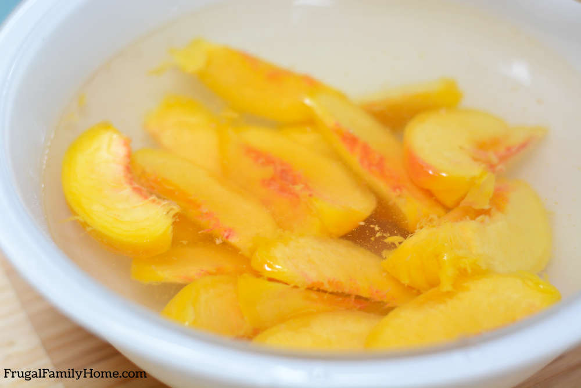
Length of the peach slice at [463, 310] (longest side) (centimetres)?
6.0cm
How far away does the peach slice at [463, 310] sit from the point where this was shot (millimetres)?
263mm
